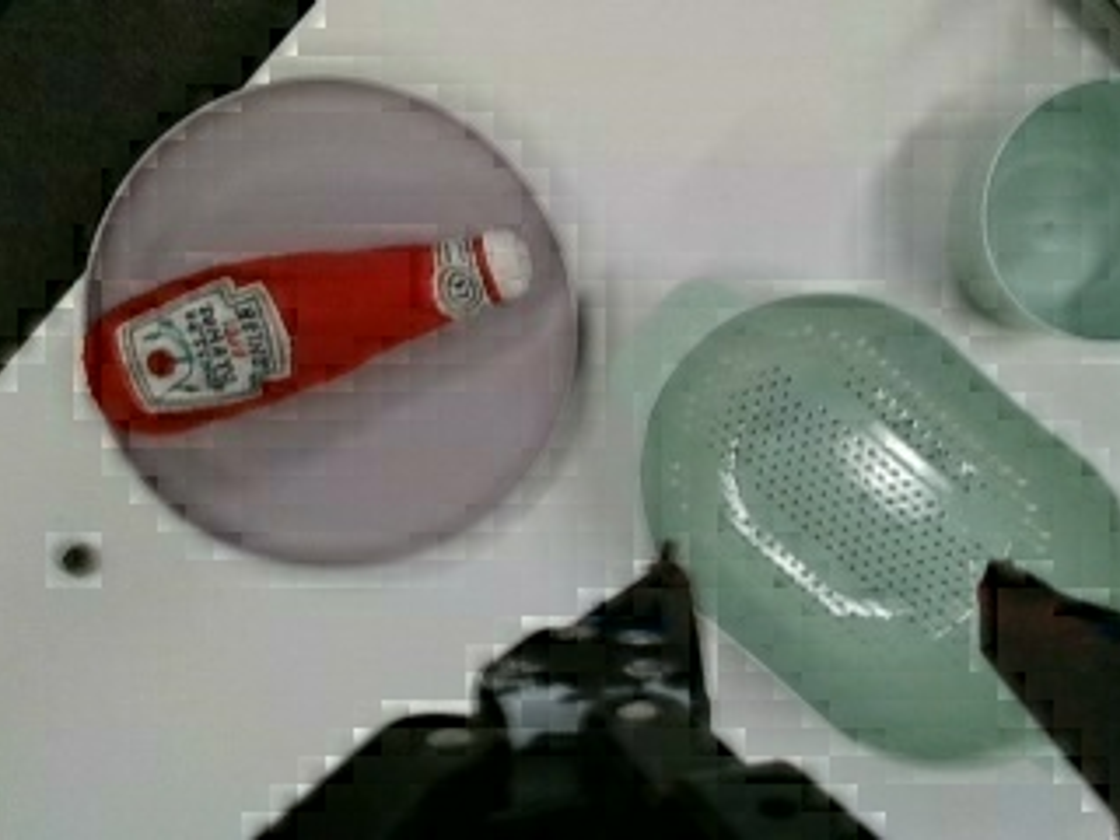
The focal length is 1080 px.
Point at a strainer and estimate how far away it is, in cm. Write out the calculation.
Position in the image: (852, 474)
Edges: (760, 656), (993, 385)
Apparent span = √((993 - 760)² + (656 - 385)²) = 357 px
Physical span ≈ 17.9 cm
Distance = focal length · physical span / apparent span = 1080 · 17.9 / 357 = 54.2 cm
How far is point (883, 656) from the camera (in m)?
0.547
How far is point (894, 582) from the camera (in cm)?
55.3
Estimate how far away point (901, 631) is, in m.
0.551
